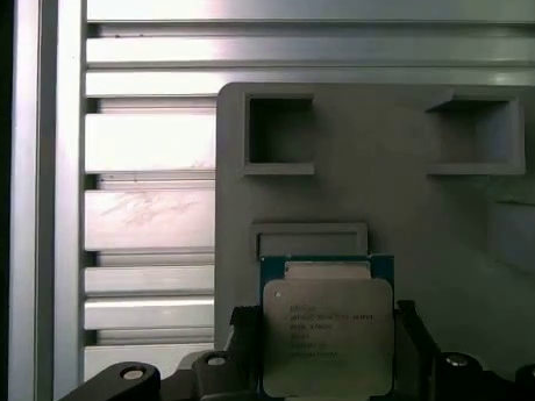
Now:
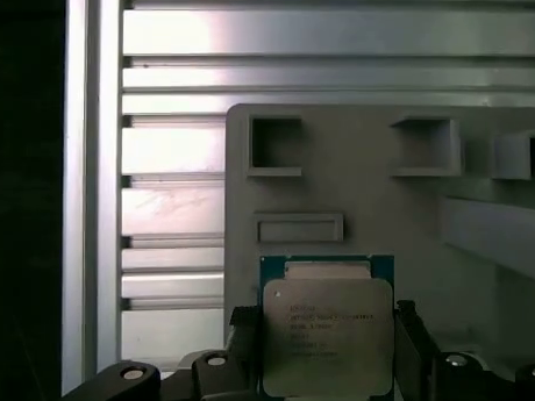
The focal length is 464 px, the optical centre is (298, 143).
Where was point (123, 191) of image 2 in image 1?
[87, 193]
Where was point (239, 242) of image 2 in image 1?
[232, 258]
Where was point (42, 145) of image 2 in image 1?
hidden
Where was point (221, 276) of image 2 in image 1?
[210, 301]
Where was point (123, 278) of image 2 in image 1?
[87, 304]
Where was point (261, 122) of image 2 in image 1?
[261, 105]
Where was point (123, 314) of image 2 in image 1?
[86, 350]
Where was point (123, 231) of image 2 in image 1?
[87, 245]
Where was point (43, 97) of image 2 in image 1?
hidden
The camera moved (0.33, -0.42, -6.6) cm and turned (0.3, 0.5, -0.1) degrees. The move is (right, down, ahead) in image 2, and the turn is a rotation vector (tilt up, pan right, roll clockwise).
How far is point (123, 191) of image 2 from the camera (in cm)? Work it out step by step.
In image 1: (87, 193)
Lens distortion: small
Without the rotation = (87, 193) rotated by (-0.3, -0.5, 0.1) degrees = (82, 195)
Shift in x = 82 − 123 = -41 px
Pixels from centre = 82 − 298 = -216 px
Depth = (focal length × move right − pixels from centre × move ahead) / shift = (464 × 0.33 − (-216) × (-6.6)) / (-41) = (153.12 − 1425.6) / (-41) = -1272.48 / (-41) = 31.0 cm
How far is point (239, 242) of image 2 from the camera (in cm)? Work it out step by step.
In image 1: (232, 258)
Lens distortion: small
Without the rotation = (232, 258) rotated by (-0.3, -0.5, 0.1) degrees = (228, 261)
Shift in y = 261 − 242 = 19 px
Pixels from centre = 261 − 143 = 118 px
Depth = (focal length × move down − pixels from centre × move ahead) / shift = (464 × (-0.42) − 118 × (-6.6)) / 19 = (-194.88 − (-778.8)) / 19 = 583.92 / 19 = 30.7 cm
